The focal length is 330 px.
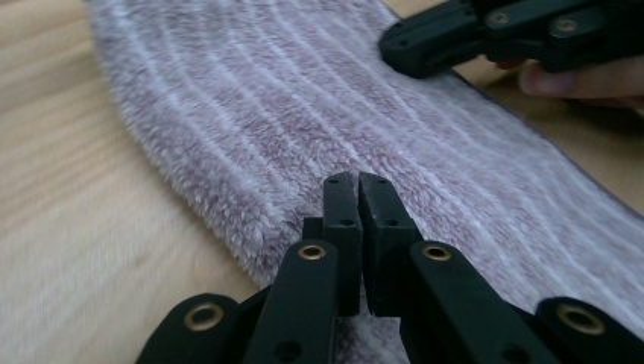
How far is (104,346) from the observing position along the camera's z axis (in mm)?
84

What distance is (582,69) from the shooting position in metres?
0.132

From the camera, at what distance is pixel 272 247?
3.52 inches

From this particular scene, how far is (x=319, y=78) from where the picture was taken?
0.460 ft

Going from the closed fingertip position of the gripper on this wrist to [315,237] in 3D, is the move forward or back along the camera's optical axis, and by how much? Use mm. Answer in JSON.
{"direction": "back", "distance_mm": 31}

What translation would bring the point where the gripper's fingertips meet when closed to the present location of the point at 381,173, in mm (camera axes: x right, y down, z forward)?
(11, -11, 3)

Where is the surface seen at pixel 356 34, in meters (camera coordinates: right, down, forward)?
(0.017, -0.075, 0.165)

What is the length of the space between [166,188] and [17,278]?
4.4 centimetres

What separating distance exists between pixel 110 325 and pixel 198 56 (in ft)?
0.308

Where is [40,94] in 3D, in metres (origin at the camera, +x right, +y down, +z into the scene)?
(-0.098, -0.031, 0.114)

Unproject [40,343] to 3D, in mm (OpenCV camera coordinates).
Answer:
(-70, 40, 82)

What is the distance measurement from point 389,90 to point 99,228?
0.122m

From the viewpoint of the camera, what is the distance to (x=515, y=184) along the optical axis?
142mm

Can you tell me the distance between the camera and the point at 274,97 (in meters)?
0.123

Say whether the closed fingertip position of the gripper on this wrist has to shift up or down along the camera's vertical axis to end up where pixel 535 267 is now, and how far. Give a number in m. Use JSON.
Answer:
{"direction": "down", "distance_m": 0.023}

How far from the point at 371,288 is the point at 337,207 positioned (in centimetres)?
2.1

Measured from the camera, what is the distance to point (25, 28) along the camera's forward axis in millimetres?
126

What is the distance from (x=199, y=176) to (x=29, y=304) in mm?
53

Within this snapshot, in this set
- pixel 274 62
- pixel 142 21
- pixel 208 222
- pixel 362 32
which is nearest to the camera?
pixel 208 222

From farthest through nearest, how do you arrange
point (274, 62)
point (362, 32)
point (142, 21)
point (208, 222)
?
point (362, 32) > point (274, 62) > point (142, 21) > point (208, 222)

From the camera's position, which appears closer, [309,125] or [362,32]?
[309,125]

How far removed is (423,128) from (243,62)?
0.080 meters

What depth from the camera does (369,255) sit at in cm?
7.9

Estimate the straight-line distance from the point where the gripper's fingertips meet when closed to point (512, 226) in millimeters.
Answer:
63

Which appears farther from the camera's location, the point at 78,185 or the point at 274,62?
the point at 274,62

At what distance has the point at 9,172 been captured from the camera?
9.9 centimetres
